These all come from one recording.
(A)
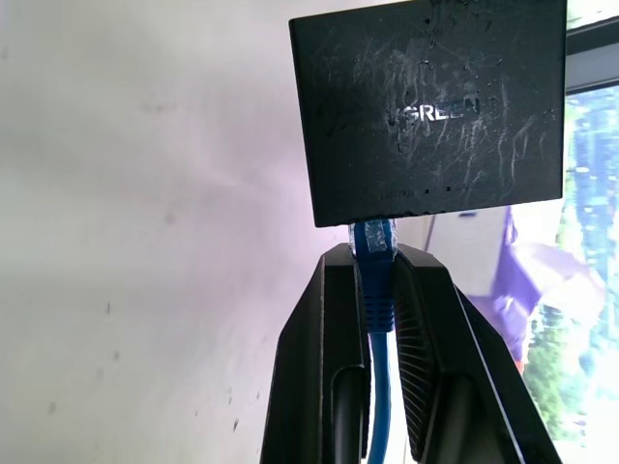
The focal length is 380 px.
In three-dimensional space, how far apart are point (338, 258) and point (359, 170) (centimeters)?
approx 2.0 cm
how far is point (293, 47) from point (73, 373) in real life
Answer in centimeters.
About 11.0 cm.
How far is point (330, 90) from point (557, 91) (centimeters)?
Somewhere around 4.3 cm.
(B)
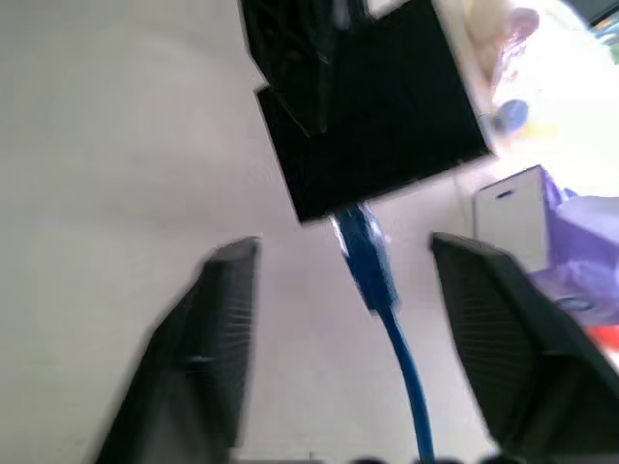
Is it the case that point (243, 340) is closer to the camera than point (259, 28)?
Yes
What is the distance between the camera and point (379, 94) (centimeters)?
Somewhere near 11.1 cm.
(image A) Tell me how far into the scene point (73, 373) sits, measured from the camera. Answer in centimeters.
The depth is 11.3 cm.
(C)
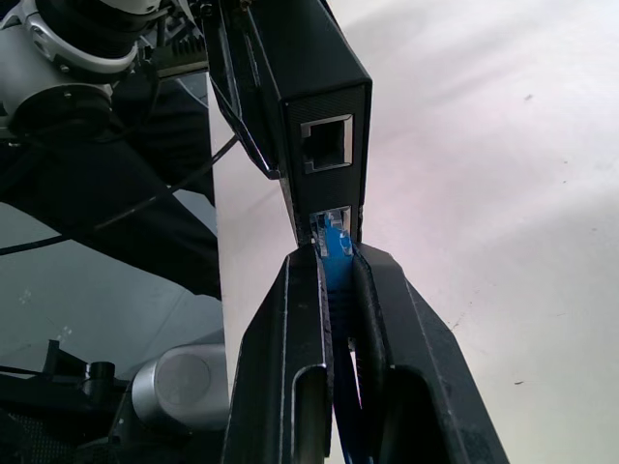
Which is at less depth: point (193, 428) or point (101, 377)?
I'd say point (193, 428).
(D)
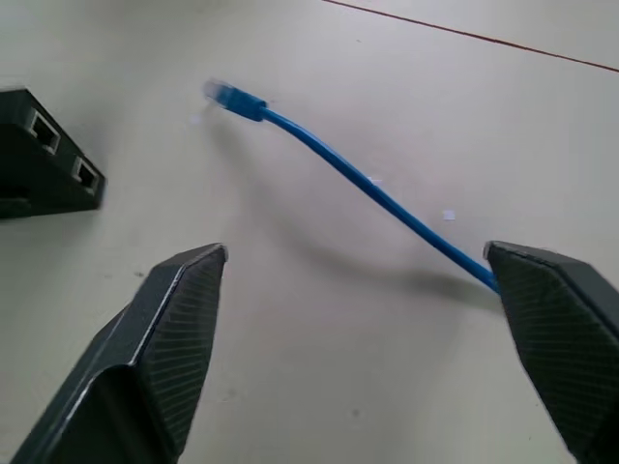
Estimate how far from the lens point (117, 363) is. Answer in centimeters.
Around 5.7 cm.
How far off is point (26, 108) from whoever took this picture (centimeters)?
It's about 13.7 cm away.
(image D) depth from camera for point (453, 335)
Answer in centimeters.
I'd estimate 12.9 cm.
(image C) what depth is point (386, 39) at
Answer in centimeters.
About 32.7 cm from the camera.
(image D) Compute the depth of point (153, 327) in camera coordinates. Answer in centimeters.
About 6.2 cm.
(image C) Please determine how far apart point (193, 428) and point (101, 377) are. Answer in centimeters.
Somewhere around 15.9 cm.
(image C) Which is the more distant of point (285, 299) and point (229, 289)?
Point (229, 289) sits farther back.
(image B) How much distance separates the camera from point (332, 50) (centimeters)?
10.6 cm.
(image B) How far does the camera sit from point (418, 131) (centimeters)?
Depth: 11.0 cm.
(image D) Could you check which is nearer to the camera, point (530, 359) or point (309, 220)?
Point (530, 359) is closer to the camera.
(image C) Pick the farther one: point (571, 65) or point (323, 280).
Looks like point (571, 65).
